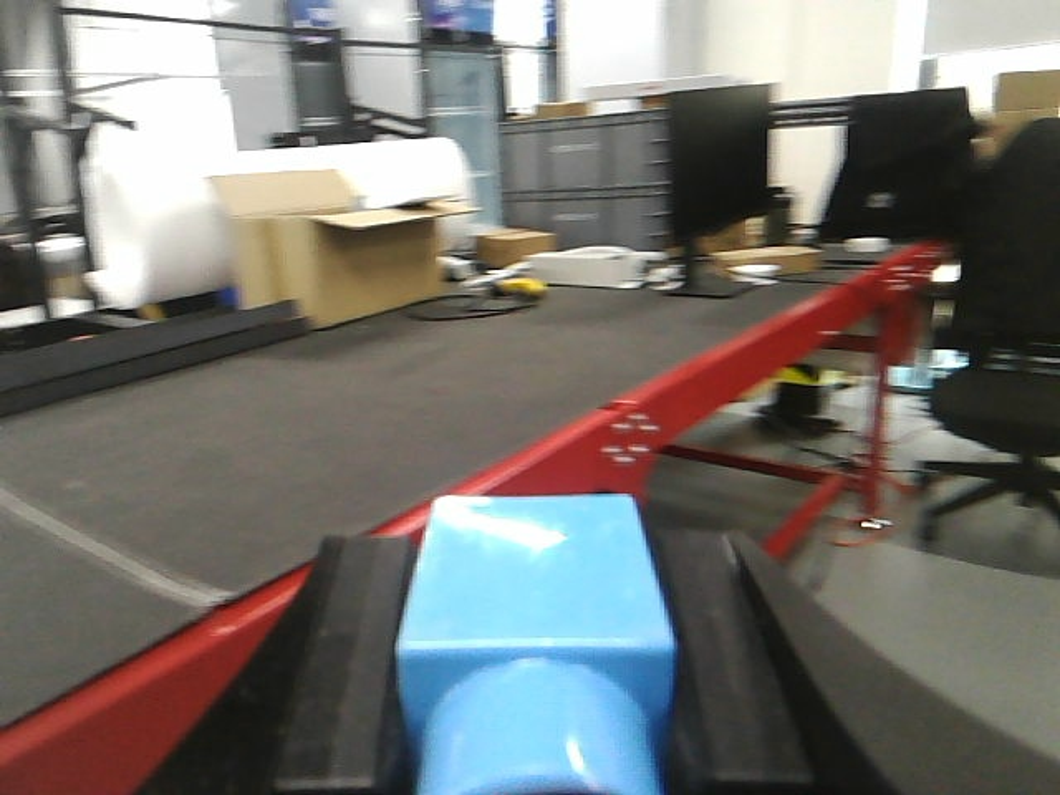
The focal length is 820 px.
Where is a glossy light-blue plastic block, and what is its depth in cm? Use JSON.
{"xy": [535, 638], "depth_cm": 8.9}
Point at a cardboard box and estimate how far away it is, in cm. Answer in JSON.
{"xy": [343, 264], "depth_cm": 173.3}
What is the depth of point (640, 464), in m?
1.16
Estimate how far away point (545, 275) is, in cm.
220.3
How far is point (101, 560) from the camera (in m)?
0.79
